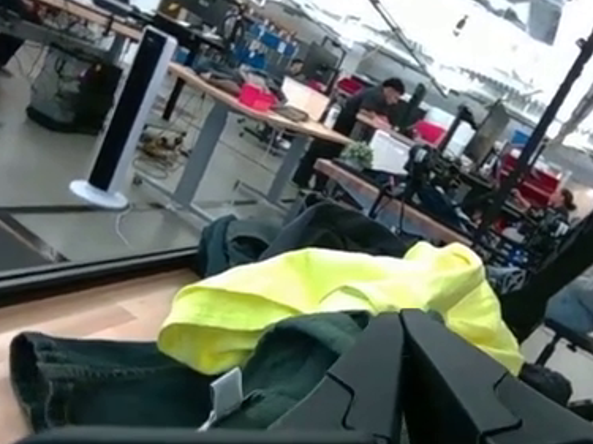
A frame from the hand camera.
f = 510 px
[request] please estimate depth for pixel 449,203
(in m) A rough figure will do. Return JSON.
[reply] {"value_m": 2.5}
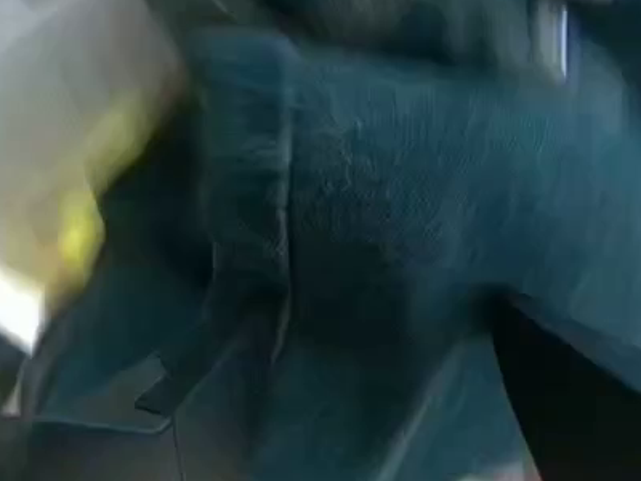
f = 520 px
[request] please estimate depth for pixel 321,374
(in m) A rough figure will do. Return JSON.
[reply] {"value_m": 0.1}
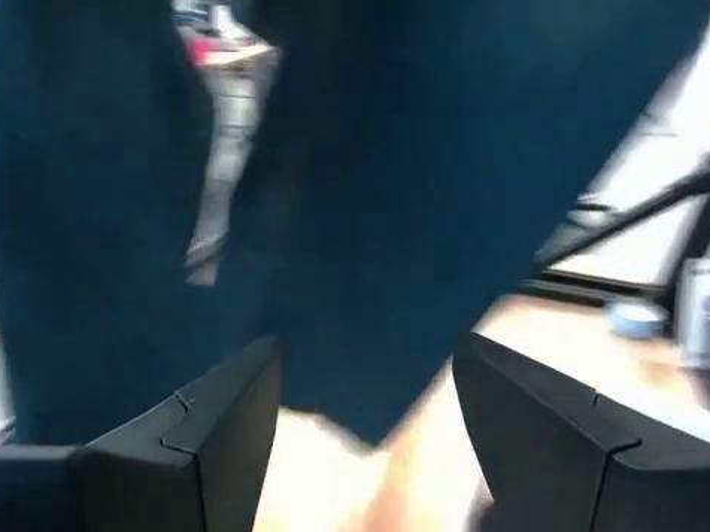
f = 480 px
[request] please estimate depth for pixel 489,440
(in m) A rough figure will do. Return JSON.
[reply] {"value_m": 0.1}
